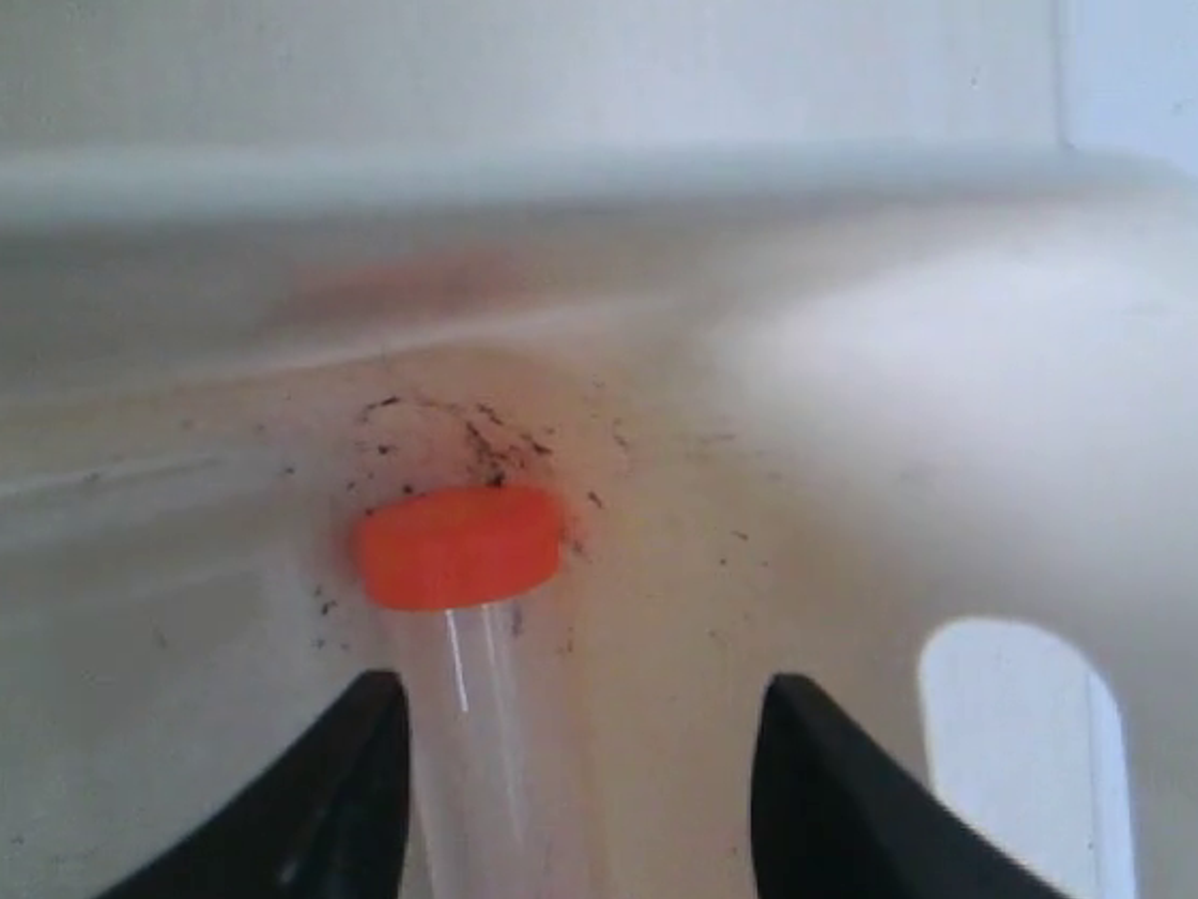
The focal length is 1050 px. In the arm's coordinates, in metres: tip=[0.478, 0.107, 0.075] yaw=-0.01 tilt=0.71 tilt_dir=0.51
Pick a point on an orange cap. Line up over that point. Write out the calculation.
Orange cap: pixel (456, 546)
Spot straight below the gripper: (321, 639)
Error right in the image ~ 0.015 m
Error up in the image ~ 0.017 m
Image right, in the arm's axes = (cos(yaw), sin(yaw)) = (cos(-0.01), sin(-0.01)) = (1.000, -0.010)
Image up, in the arm's axes = (-sin(yaw), cos(yaw)) = (0.010, 1.000)
Move = error right * image right + error up * image up = 0.015 * (1.000, -0.010) + 0.017 * (0.010, 1.000) = (0.015, 0.017) m
New position = tip + move = (0.478, 0.107) + (0.015, 0.017) = (0.493, 0.124) m
Length of the move = sqrt(0.015**2 + 0.017**2) = 0.023 m
Already lined up (within 0.02 m)? 0.023 >= 0.02, so no
